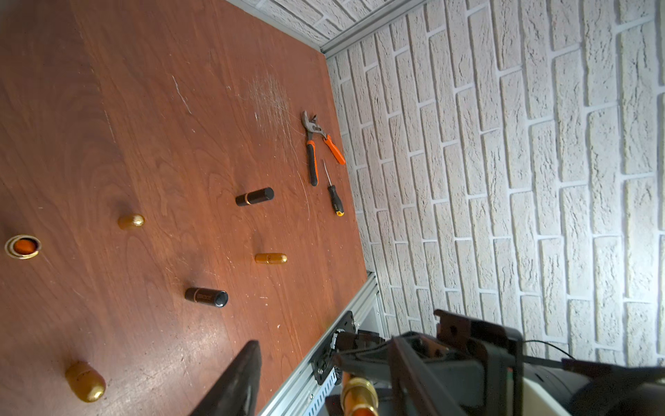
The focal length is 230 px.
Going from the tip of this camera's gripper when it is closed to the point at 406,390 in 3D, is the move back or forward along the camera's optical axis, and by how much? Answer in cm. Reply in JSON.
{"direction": "back", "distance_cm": 2.1}

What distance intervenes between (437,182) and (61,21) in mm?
765

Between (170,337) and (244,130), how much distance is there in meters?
0.339

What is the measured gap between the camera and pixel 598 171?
0.506m

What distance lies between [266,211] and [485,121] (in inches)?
22.88

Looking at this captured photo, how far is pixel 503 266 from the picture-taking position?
0.649 metres

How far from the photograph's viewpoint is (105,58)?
29.0cm

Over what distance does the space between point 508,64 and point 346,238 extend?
22.43 inches

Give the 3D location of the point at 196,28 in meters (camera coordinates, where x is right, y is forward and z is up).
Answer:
(-0.218, 0.389, 0.290)

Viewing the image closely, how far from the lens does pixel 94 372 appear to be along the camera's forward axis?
227mm

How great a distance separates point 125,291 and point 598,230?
0.898 metres

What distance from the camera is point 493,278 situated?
2.196 ft

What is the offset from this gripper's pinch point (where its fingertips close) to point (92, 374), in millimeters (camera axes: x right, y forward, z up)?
(-229, 130, -95)

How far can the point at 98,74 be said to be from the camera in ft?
0.930

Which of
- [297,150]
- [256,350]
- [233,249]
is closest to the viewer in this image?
[256,350]

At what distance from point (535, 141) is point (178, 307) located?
31.10 inches

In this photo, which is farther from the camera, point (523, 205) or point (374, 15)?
point (374, 15)

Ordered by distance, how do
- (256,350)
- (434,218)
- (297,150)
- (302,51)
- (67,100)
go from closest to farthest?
(256,350) → (67,100) → (297,150) → (302,51) → (434,218)

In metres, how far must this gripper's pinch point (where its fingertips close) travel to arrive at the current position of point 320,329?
0.539

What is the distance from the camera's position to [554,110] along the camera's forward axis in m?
0.523

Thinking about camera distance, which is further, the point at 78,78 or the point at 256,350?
the point at 78,78

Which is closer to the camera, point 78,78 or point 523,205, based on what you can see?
point 78,78

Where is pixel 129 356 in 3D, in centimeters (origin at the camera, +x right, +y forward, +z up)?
(-24.2, 28.3, -16.3)

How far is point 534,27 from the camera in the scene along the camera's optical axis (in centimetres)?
50.9

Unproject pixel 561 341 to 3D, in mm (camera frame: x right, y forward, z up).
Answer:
(620, 615, -315)

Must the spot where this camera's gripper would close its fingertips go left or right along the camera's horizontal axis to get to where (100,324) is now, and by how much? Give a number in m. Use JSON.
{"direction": "left", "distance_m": 0.260}

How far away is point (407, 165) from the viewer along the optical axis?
72.5 centimetres
